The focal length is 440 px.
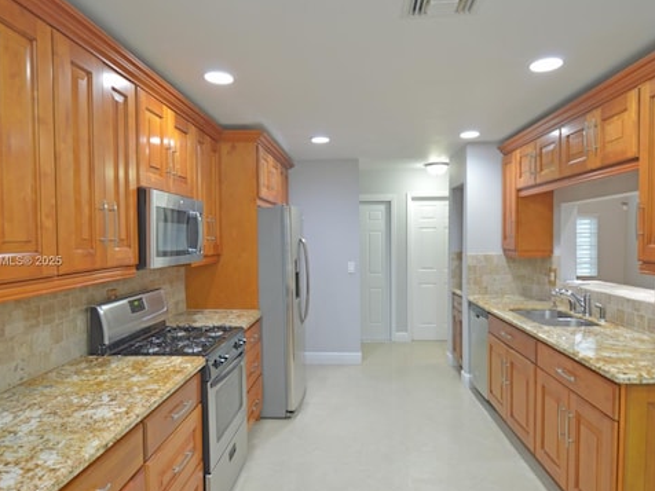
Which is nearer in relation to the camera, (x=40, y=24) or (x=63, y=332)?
(x=40, y=24)

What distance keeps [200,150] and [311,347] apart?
2.89m

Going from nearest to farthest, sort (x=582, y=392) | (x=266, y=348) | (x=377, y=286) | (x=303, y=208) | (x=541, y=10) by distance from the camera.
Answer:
1. (x=541, y=10)
2. (x=582, y=392)
3. (x=266, y=348)
4. (x=303, y=208)
5. (x=377, y=286)

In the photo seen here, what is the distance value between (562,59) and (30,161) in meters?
2.51

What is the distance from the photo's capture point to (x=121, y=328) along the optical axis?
2.45 m

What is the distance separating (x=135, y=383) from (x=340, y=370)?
343cm

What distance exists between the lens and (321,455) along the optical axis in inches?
119

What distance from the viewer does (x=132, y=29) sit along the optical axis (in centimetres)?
201

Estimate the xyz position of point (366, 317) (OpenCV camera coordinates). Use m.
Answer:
(0.58, 1.06, 6.41)

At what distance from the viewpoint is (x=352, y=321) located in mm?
5247

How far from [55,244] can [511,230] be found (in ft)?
11.9

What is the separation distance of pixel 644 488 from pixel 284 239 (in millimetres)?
2697

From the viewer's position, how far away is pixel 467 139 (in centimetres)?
419

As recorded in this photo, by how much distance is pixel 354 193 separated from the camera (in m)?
5.17

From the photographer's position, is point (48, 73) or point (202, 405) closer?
point (48, 73)

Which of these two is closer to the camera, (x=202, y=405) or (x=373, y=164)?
(x=202, y=405)

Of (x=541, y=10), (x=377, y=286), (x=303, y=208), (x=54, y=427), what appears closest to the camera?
(x=54, y=427)

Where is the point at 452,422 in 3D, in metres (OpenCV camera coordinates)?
(1.02, 1.46, 3.56)

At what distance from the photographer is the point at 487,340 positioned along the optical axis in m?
3.73

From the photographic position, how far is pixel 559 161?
3199 mm

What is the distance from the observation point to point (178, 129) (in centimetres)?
287

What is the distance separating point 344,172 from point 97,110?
346cm

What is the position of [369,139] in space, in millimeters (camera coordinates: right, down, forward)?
(393, -983, 4148)
